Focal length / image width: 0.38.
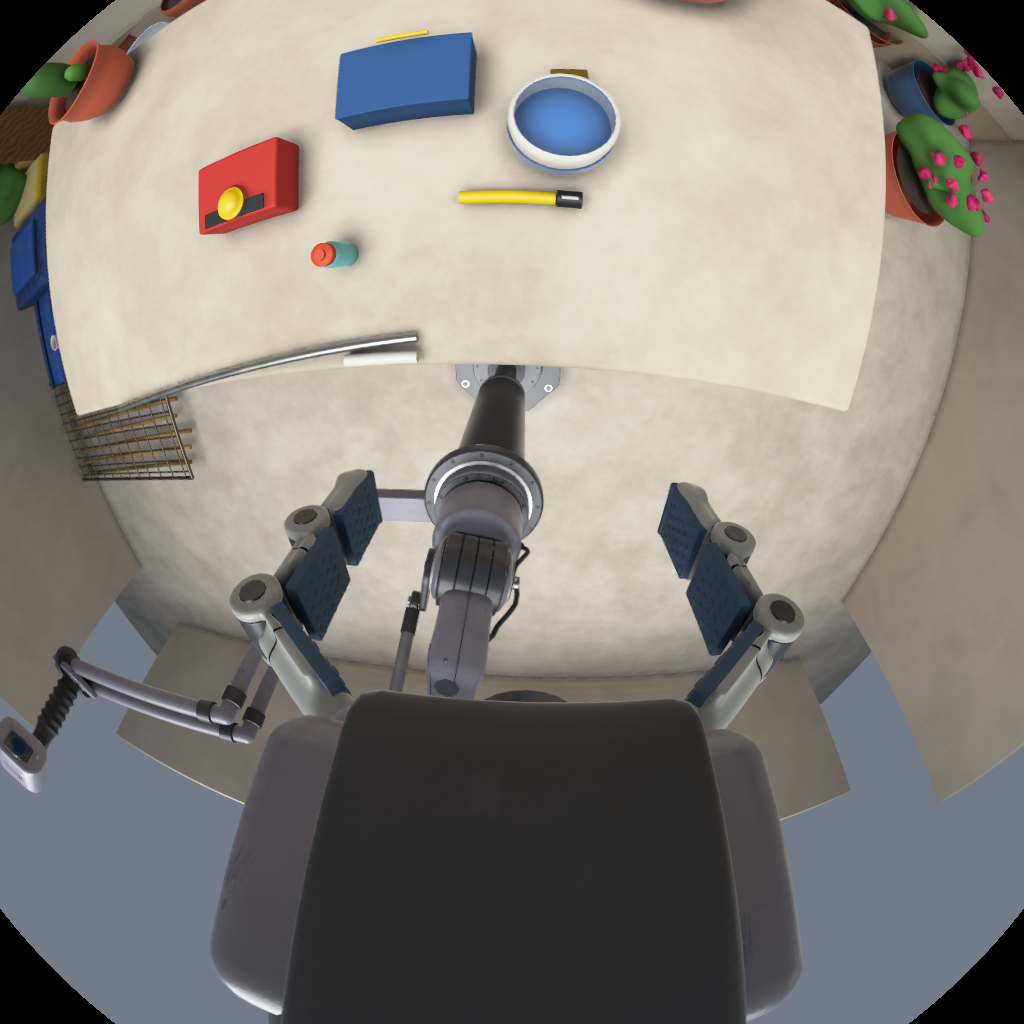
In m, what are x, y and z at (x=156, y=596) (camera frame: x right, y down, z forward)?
(-2.991, 0.711, 2.266)

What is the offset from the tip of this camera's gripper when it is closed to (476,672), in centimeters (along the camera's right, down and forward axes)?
(-3.7, 15.6, 20.7)

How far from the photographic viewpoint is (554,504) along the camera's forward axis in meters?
1.622

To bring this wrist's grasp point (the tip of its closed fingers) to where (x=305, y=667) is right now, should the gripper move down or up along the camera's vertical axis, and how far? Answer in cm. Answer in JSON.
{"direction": "down", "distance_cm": 3.6}

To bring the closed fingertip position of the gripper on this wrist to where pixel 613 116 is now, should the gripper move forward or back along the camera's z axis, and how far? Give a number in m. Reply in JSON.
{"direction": "forward", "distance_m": 0.149}

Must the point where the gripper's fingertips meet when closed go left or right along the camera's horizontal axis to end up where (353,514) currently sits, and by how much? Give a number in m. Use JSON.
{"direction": "left", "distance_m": 0.054}

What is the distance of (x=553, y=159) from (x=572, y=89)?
134 mm

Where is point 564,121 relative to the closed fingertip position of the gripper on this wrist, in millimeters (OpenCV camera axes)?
(62, -482, 169)

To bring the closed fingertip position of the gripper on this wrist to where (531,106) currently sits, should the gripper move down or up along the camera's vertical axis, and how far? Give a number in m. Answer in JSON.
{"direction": "up", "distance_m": 0.501}

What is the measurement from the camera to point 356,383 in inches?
52.55

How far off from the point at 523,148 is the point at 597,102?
0.132m

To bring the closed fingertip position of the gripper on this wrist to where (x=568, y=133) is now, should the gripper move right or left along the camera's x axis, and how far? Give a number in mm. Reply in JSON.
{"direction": "right", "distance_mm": 67}

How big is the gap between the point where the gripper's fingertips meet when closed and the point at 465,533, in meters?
0.302

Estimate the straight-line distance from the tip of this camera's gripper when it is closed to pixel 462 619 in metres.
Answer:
0.257

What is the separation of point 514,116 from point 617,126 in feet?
0.426

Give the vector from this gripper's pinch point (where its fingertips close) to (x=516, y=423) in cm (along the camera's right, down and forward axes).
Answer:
(0.5, -15.4, 54.7)

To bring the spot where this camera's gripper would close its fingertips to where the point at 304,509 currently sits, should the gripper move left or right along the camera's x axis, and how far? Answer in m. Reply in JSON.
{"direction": "left", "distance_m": 0.068}

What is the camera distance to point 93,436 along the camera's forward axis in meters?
1.298

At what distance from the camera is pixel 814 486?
150.6 cm

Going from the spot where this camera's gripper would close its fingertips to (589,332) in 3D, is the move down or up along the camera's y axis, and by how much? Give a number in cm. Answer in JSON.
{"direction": "up", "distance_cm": 26.2}
